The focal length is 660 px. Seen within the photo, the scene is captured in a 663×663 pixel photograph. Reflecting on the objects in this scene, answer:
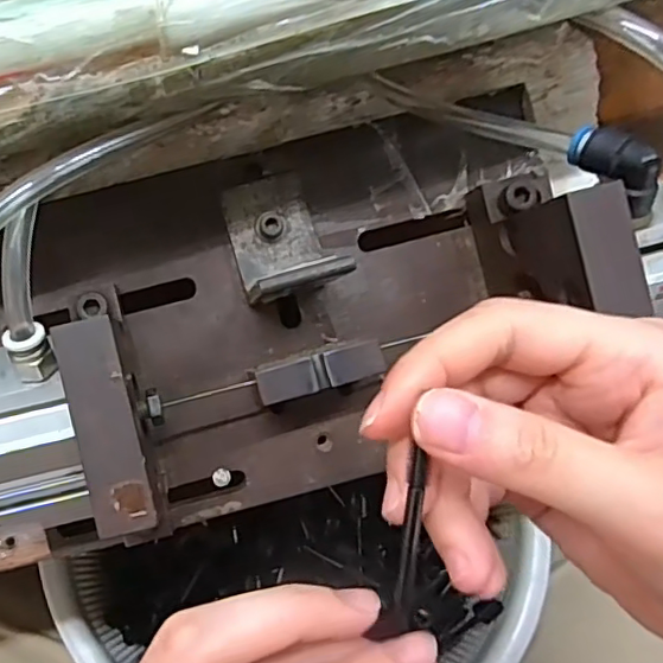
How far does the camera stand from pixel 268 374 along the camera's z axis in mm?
253

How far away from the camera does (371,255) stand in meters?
0.296

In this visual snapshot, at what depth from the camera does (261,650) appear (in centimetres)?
15.4

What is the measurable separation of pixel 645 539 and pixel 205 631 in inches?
3.97

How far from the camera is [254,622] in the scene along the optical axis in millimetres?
154

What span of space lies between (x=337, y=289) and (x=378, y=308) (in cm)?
2.0

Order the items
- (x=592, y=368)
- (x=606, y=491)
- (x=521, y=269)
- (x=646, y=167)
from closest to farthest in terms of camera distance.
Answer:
(x=606, y=491) → (x=592, y=368) → (x=646, y=167) → (x=521, y=269)

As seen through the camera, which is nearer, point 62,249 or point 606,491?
point 606,491

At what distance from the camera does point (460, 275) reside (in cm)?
30.4

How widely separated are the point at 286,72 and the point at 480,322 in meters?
0.107

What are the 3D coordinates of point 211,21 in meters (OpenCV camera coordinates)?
(-0.037, -0.091, 0.199)

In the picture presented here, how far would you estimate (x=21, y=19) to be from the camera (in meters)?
0.184

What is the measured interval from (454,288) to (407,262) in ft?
0.078

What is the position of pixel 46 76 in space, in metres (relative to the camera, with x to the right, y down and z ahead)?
(-0.086, -0.076, 0.191)

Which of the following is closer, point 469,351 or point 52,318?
point 469,351

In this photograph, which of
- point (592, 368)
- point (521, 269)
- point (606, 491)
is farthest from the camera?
point (521, 269)

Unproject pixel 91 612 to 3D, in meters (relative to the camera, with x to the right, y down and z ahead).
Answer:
(-0.176, 0.207, 0.452)

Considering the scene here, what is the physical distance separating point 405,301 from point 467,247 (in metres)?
0.036

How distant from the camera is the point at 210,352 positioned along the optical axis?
0.917 ft

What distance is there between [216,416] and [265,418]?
0.021 m

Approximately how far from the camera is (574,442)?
165 mm

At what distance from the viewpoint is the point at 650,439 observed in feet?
0.584
